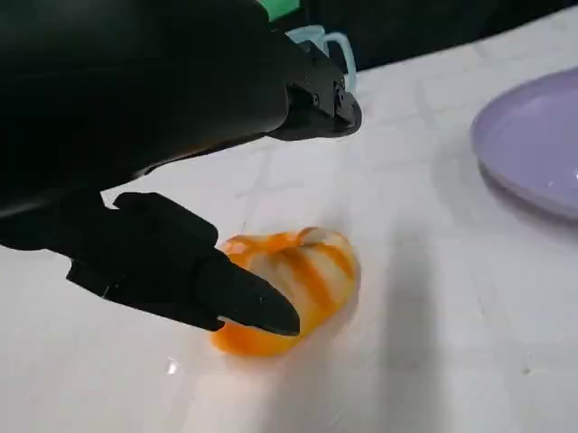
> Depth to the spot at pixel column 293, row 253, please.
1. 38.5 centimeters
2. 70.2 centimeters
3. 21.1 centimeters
3.
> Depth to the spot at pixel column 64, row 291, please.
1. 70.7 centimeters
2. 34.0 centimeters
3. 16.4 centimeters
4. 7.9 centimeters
2.
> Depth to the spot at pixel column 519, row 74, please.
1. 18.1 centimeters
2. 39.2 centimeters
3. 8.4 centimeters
2.
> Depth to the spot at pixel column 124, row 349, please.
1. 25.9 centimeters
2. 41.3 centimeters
1.
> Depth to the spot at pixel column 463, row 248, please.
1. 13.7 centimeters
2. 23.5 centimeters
2.
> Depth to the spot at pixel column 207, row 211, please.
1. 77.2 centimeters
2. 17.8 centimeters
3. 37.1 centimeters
3.
